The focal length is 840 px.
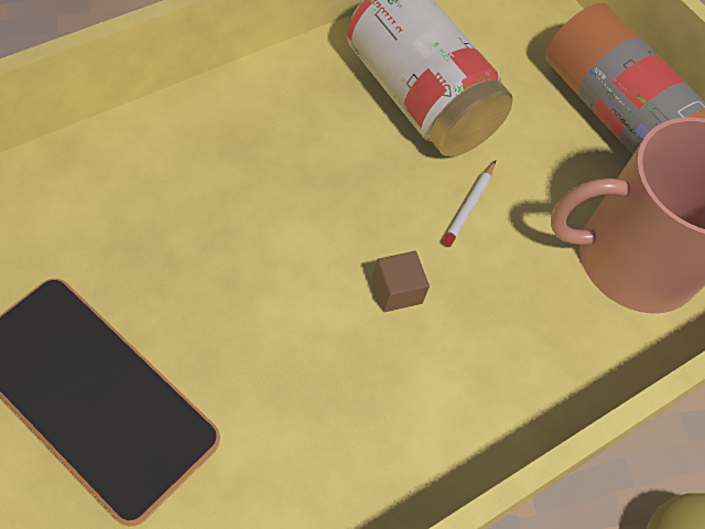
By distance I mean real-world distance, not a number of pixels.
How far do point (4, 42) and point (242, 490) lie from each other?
39.6cm

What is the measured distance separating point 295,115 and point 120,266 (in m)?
0.18

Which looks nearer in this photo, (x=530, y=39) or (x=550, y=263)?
(x=550, y=263)

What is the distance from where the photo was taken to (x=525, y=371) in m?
0.55

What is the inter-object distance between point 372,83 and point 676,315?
0.921ft

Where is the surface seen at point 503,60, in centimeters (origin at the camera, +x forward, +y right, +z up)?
(68.2, 12.2, 16.5)

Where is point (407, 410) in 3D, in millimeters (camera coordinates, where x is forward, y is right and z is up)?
(528, 34, -92)

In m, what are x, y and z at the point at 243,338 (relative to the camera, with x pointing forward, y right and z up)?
(0.539, -0.070, -0.048)

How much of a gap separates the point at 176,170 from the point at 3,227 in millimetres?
124

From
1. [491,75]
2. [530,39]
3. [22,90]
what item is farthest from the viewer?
[530,39]

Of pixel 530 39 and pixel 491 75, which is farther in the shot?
pixel 530 39

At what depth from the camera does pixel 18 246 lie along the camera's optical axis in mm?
553

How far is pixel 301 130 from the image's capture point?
0.62 metres

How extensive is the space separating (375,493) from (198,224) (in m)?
0.22

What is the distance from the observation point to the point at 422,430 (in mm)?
523

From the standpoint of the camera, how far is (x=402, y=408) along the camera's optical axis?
0.53 meters

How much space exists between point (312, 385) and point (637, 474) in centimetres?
20.9

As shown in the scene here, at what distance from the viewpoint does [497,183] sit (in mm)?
621

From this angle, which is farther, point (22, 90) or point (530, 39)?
point (530, 39)

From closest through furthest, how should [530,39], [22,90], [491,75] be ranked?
1. [22,90]
2. [491,75]
3. [530,39]

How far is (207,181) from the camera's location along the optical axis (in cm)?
59.4

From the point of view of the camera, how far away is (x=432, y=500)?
1.647 ft

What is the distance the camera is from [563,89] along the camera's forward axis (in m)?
0.67
